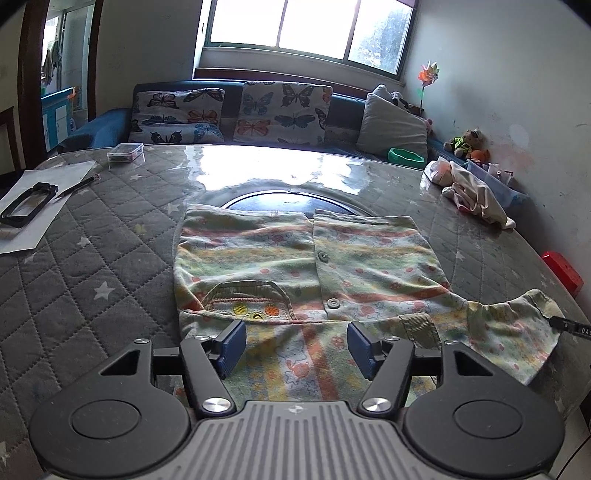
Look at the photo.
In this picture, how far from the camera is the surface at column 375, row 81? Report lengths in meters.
I'd say 2.274m.
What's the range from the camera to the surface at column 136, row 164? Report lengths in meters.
0.434m from the camera.
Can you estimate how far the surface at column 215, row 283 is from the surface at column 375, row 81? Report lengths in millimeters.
The distance is about 2875mm.
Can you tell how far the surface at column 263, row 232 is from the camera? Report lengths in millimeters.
That's 330mm.
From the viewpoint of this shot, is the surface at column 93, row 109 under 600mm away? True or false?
False
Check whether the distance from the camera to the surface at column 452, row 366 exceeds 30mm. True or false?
True
